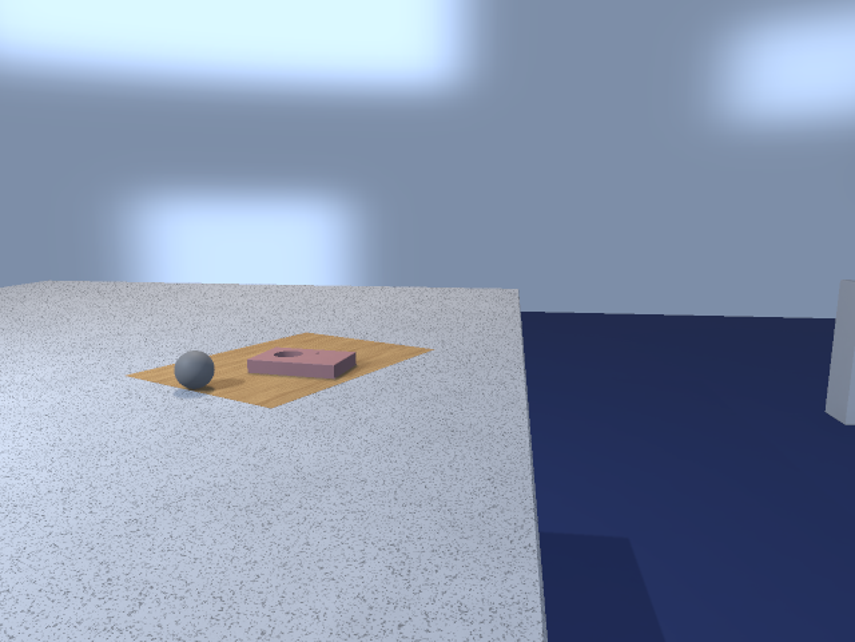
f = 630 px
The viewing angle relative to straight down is 80 degrees.
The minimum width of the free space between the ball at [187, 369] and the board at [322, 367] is 5.2 cm.
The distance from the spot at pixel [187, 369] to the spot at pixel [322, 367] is 13.4 cm.
